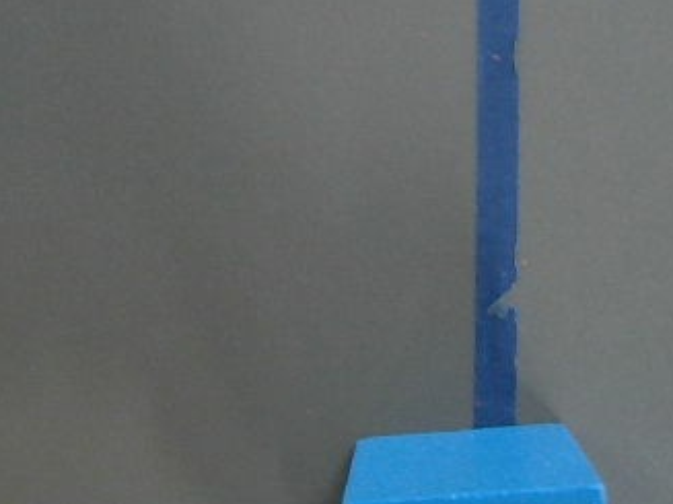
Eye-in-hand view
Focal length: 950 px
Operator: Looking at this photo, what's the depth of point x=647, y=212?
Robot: It's roughly 21.8 centimetres from the lens.
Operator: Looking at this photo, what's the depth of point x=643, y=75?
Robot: It's roughly 21.6 centimetres from the lens.
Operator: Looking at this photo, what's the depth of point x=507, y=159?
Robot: It's roughly 22.0 centimetres from the lens.
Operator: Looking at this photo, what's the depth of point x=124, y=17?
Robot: It's roughly 22.4 centimetres from the lens.
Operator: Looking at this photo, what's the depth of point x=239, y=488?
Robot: It's roughly 22.9 centimetres from the lens.
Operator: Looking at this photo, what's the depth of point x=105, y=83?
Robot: It's roughly 22.5 centimetres from the lens.
